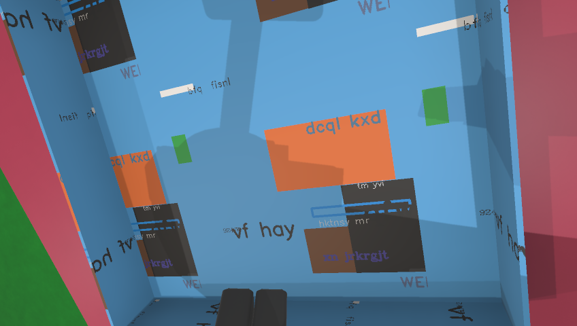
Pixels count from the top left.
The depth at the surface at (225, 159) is 0.251 m.
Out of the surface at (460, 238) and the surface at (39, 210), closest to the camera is the surface at (460, 238).
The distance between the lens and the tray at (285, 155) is 0.236 m.
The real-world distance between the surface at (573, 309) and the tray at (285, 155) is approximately 0.203 m.
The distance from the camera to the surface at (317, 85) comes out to 0.217 m.
